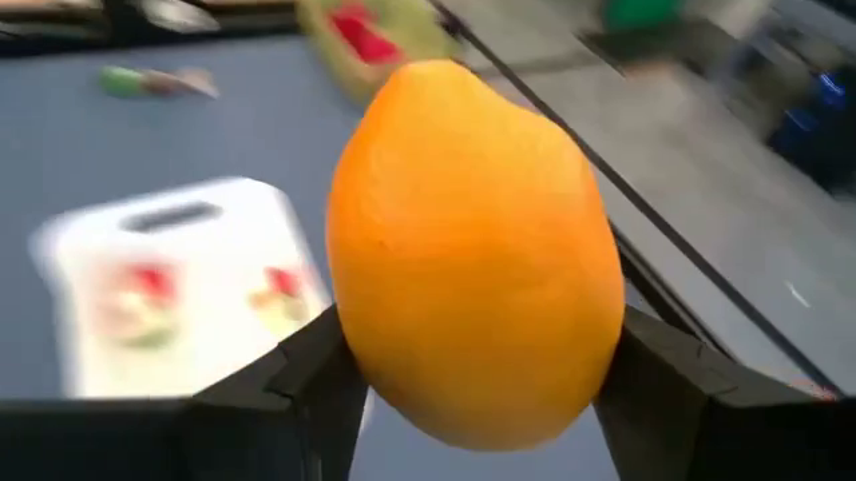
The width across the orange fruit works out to 0.06 m.
